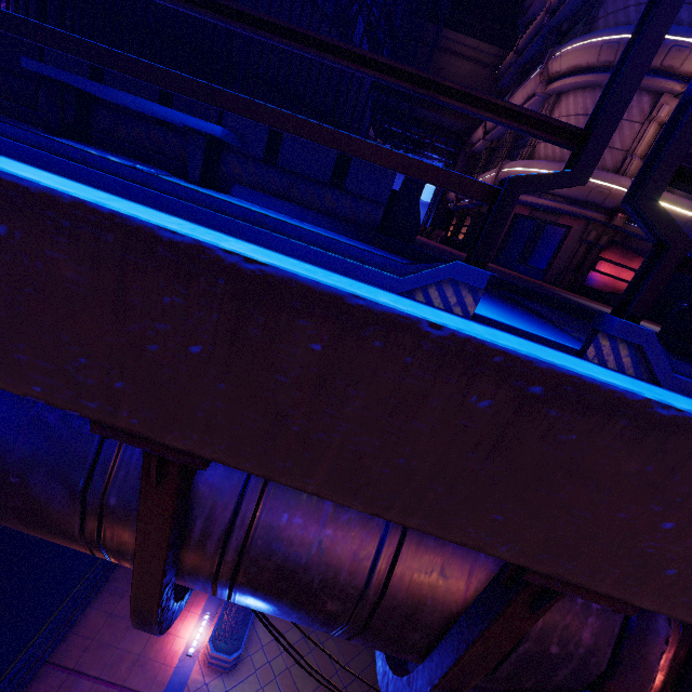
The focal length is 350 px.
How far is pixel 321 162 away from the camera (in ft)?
15.7

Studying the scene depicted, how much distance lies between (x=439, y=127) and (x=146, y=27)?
32552 millimetres

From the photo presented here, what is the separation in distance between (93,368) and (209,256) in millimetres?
520

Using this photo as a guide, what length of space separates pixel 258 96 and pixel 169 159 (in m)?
2.56

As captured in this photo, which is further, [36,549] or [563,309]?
[36,549]

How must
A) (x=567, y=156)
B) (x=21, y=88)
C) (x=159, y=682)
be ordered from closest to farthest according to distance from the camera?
(x=21, y=88) → (x=159, y=682) → (x=567, y=156)

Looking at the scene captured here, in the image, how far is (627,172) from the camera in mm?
13664

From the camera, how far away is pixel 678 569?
106 centimetres

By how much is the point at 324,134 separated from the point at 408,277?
446 millimetres

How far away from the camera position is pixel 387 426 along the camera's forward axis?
99 centimetres

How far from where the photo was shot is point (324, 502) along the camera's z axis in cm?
168

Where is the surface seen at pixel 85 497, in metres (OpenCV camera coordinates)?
(-1.25, 0.73, 1.67)

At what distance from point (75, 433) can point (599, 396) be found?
211cm

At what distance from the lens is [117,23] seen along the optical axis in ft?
17.5

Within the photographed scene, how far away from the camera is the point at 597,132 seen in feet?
2.80

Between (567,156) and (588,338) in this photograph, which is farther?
(567,156)

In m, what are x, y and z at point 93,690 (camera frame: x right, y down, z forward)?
(-6.57, 8.97, 9.01)

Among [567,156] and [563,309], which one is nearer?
[563,309]

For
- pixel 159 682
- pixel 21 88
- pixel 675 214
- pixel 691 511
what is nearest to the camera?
pixel 691 511

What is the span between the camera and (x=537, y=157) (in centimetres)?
1597

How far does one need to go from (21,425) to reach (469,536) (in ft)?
6.67

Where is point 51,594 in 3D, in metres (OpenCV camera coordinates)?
(-9.07, 7.64, 10.66)

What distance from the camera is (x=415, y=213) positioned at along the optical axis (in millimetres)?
5039
